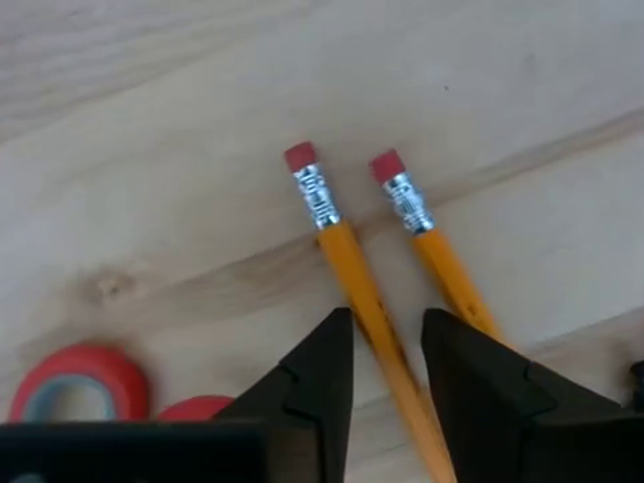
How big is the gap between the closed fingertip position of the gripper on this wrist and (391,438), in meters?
0.027

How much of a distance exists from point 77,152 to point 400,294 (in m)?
0.076

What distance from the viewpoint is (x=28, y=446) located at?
3.6 cm

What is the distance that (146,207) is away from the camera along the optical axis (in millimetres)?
96

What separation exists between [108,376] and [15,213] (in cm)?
4.1

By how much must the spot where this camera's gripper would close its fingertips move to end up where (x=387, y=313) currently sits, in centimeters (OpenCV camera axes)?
(-0.2, -0.5, -1.5)

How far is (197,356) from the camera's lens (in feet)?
0.333

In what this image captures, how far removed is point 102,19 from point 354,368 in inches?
3.56

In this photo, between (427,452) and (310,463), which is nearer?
(310,463)

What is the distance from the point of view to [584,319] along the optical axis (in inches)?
3.64

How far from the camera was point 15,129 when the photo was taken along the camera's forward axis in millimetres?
95

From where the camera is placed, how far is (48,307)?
0.102 m

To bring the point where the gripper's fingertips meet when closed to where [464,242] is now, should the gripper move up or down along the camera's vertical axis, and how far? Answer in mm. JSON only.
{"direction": "up", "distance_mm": 20}

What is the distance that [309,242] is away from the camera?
9.4 cm

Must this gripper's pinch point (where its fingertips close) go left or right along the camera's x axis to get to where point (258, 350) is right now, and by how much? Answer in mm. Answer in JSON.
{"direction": "left", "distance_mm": 31}

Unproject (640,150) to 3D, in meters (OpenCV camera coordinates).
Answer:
(0.067, -0.019, 0.087)

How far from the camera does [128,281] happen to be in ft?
0.327

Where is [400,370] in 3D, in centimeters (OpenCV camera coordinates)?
(1.7, 2.8, 9.2)

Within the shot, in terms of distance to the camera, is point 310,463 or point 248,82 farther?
point 248,82

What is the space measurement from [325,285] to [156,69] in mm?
57

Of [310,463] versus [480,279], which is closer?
[310,463]

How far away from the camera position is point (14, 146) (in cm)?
9.6

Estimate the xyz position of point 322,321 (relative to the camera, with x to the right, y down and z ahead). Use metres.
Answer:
(0.000, 0.017, 0.095)

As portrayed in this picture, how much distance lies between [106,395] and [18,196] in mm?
48
